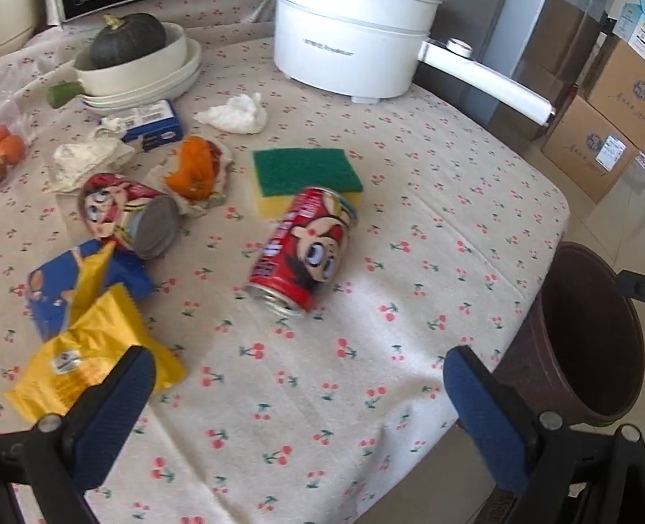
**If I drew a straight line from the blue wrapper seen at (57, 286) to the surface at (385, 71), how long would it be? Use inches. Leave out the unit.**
17.3

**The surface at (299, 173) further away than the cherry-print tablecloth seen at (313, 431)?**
Yes.

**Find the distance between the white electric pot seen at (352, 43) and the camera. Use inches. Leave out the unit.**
14.0

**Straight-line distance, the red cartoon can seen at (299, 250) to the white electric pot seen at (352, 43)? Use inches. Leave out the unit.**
11.8

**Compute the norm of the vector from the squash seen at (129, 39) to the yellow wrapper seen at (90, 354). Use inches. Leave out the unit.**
13.7

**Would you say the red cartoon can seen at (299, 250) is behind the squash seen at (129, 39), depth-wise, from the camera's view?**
No.

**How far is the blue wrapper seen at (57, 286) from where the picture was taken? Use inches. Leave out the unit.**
7.8

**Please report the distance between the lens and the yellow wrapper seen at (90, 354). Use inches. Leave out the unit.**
6.9

